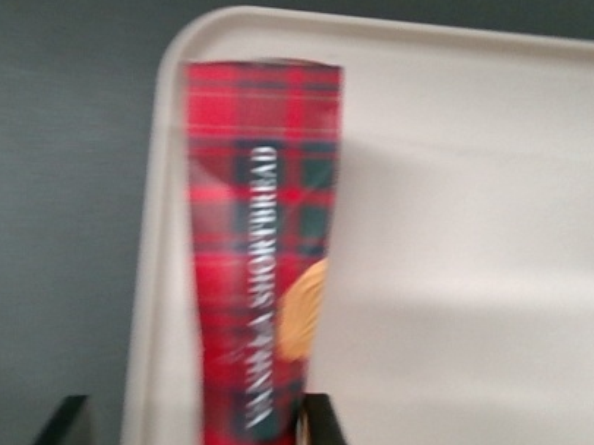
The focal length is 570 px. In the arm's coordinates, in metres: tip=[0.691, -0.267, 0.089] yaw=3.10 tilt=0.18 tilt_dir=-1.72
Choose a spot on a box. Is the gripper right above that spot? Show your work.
Box: pixel (259, 296)
Spot straight below the gripper: (191, 411)
Gap right in the image ~ 0.019 m
Gap up in the image ~ 0.035 m
Image right, in the arm's axes = (cos(yaw), sin(yaw)) = (cos(3.10), sin(3.10)) = (-0.999, 0.042)
Image up, in the arm's axes = (-sin(yaw), cos(yaw)) = (-0.042, -0.999)
Move = gap right * image right + gap up * image up = 0.019 * (-0.999, 0.042) + 0.035 * (-0.042, -0.999) = (-0.020, -0.034) m
Target = tip + move = (0.691, -0.267) + (-0.020, -0.034) = (0.671, -0.301) m
Length of the move = sqrt((-0.020)**2 + (-0.034)**2) = 0.039 m
Lined up (within 0.02 m)? 0.039 >= 0.02, so no
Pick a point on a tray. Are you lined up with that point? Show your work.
Tray: pixel (524, 283)
Spot straight below the gripper: (191, 411)
Gap right in the image ~ 0.142 m
Gap up in the image ~ 0.029 m
Image right, in the arm's axes = (cos(yaw), sin(yaw)) = (cos(3.10), sin(3.10)) = (-0.999, 0.042)
Image up, in the arm's axes = (-sin(yaw), cos(yaw)) = (-0.042, -0.999)
Move = gap right * image right + gap up * image up = 0.142 * (-0.999, 0.042) + 0.029 * (-0.042, -0.999) = (-0.143, -0.023) m
Target = tip + move = (0.691, -0.267) + (-0.143, -0.023) = (0.548, -0.290) m
Length of the move = sqrt((-0.143)**2 + (-0.023)**2) = 0.145 m
Lined up (within 0.02 m)? 0.145 >= 0.02, so no
